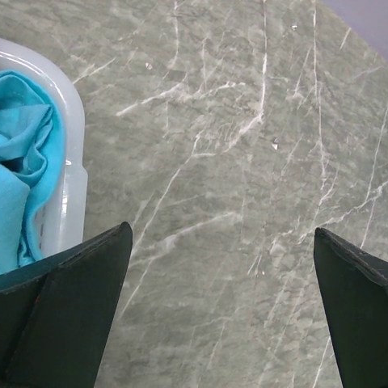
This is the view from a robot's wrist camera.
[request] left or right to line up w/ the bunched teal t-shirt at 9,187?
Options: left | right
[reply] left
